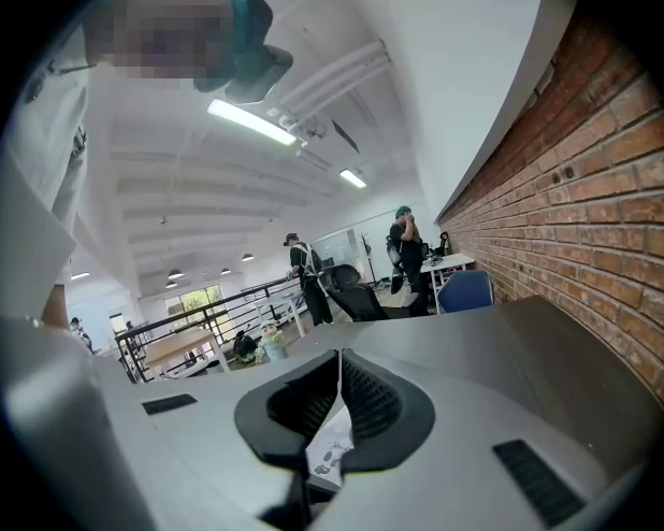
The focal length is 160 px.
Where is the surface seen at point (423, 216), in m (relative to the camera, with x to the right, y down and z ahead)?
(2.719, -1.471, 4.336)

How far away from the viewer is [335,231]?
5741mm

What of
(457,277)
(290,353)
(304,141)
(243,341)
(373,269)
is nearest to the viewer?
(290,353)

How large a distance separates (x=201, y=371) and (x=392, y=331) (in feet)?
13.41

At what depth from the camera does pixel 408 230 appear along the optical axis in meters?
2.01

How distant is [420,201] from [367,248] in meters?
2.23

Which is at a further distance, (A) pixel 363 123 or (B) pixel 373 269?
(B) pixel 373 269

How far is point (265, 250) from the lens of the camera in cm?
578.9

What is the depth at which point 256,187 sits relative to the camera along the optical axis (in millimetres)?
4113

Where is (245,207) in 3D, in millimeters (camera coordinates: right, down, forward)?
(-2862, -1908, 4898)

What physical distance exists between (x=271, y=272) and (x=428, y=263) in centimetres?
513.3

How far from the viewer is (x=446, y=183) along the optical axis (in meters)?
1.30

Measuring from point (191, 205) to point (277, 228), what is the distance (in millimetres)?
3179

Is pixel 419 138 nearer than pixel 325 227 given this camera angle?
Yes

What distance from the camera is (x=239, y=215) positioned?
15.167ft

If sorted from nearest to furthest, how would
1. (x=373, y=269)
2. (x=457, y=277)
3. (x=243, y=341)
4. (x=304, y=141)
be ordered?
1. (x=457, y=277)
2. (x=304, y=141)
3. (x=243, y=341)
4. (x=373, y=269)

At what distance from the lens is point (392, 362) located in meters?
0.45

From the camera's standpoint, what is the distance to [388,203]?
4771mm

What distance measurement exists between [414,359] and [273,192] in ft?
17.63

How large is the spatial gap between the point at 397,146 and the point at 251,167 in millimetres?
3168

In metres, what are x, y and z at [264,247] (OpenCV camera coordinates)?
(-2.498, -0.665, 5.807)

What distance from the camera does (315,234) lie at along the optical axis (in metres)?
6.12

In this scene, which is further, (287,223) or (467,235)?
(287,223)
